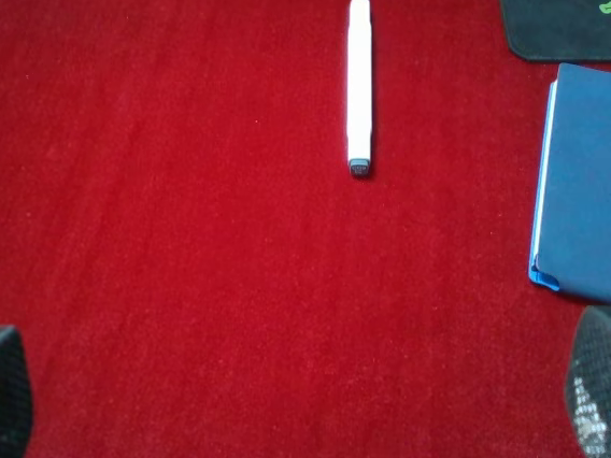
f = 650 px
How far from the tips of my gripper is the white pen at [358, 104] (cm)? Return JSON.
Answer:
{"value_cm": 31.2}
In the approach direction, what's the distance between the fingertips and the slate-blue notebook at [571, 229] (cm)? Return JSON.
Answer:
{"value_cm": 23.4}
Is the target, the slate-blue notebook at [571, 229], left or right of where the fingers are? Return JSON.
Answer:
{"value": "right"}
